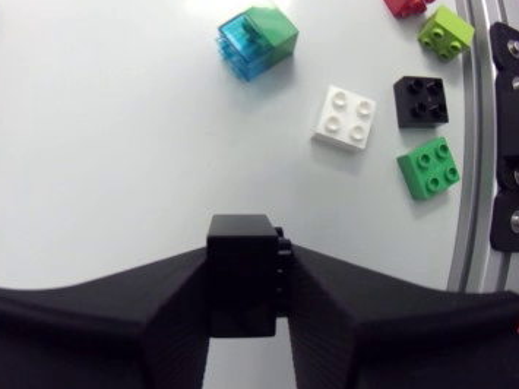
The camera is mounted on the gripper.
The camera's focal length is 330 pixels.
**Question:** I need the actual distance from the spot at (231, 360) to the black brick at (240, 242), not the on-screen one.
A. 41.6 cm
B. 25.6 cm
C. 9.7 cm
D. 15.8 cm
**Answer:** D

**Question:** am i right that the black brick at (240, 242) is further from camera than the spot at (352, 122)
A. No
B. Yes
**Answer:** A

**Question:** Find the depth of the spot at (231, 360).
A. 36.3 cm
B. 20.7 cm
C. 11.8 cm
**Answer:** B

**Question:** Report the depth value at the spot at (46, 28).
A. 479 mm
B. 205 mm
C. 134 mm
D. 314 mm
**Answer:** B

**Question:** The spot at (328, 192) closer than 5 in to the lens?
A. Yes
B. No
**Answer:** B

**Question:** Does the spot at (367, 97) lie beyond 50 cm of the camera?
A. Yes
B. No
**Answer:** B

